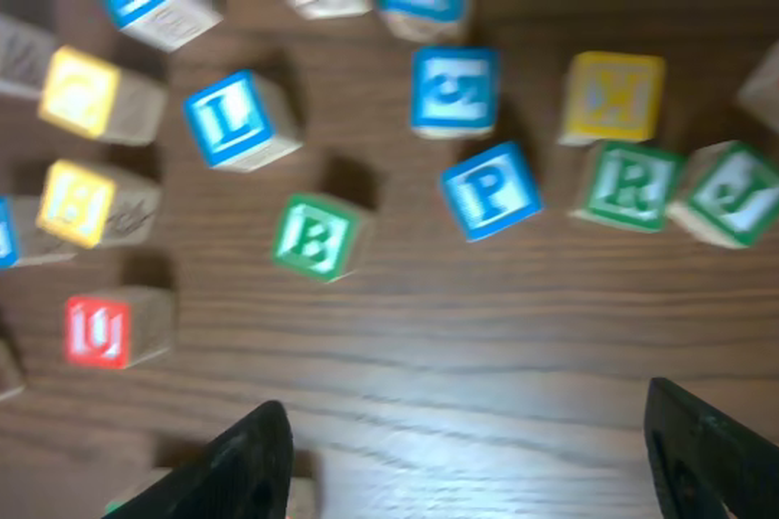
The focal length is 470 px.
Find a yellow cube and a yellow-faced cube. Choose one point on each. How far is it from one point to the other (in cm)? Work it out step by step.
Yellow cube: pixel (616, 80), depth ≈ 17.3 cm
Yellow-faced cube: pixel (77, 199), depth ≈ 20.3 cm
Offset in the image plane ≈ 22.9 cm
Depth offset = 20.3 − 17.3 = 3.0 cm
Distance = √(offset in the image plane² + depth offset²) = √(22.9² + 3.0²) = 23.1 cm
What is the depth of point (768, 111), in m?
0.188
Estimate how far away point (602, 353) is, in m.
0.215
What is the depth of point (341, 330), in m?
0.228
